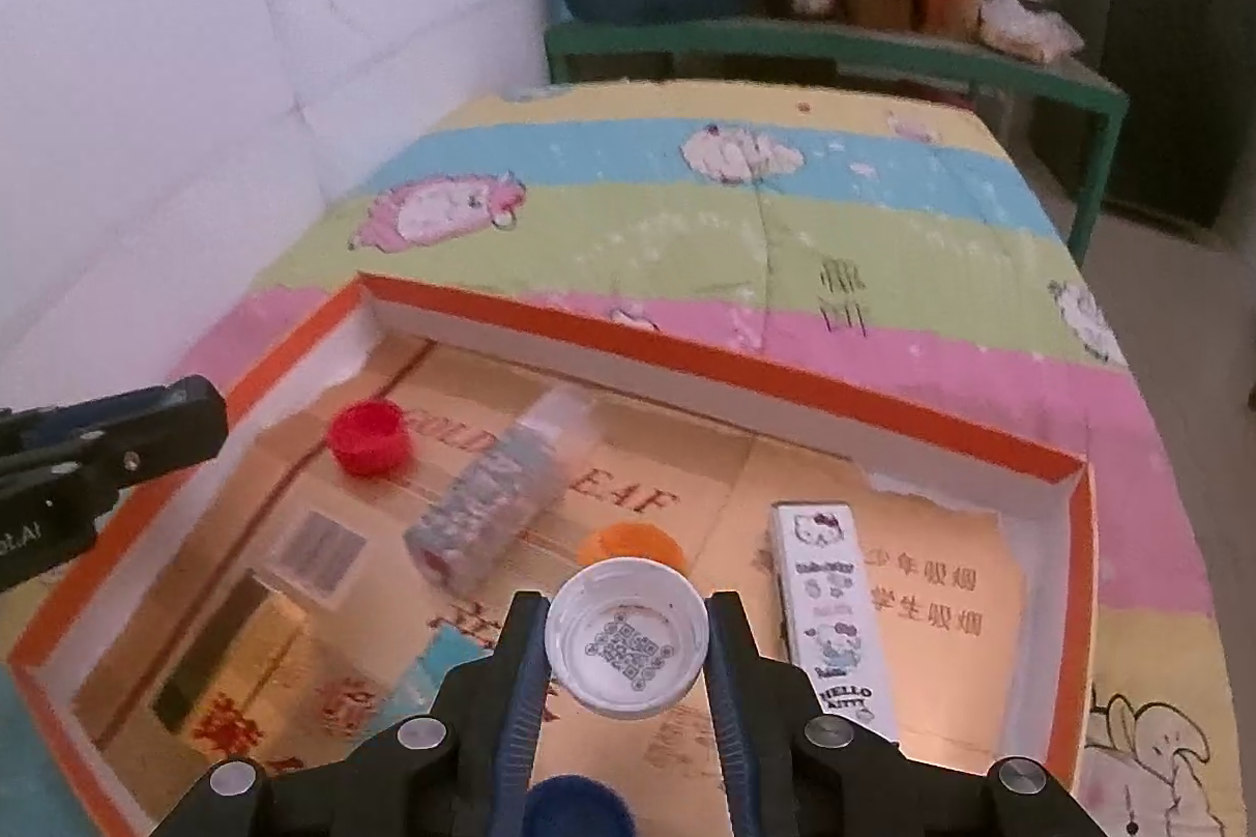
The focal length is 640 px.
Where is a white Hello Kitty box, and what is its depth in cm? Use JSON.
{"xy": [830, 607], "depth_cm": 16.0}
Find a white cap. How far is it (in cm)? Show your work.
Pixel: (629, 648)
Edge pixels: (627, 557), (627, 719)
Apparent size = 719 - 557 = 162 px
Physical size ≈ 3.1 cm
Depth = focal length × physical size / apparent size = 640 × 3.1 / 162 = 12.2 cm
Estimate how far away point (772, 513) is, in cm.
18.8
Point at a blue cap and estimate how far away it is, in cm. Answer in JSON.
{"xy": [577, 835], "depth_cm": 12.9}
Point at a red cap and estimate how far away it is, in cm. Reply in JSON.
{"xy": [370, 435], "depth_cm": 22.3}
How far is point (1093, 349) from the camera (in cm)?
24.6
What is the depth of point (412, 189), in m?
0.408
